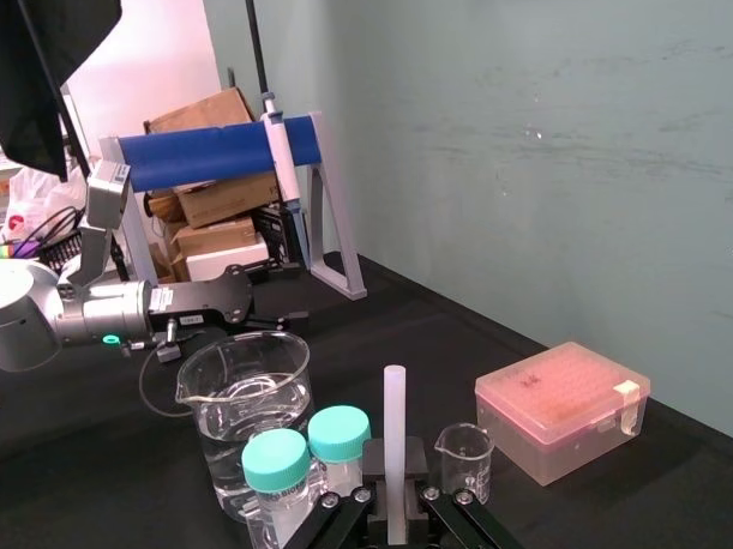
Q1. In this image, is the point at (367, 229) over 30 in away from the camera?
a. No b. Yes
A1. b.

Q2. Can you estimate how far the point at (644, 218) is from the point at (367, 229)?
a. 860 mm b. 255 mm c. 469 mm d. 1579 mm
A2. a.

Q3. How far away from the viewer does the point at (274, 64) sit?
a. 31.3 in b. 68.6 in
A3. b.

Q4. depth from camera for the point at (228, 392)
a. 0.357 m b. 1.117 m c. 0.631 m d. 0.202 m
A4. a.

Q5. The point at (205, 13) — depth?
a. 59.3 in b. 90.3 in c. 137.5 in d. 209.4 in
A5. b.

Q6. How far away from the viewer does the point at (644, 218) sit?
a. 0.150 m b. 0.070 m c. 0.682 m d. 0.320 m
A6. c.

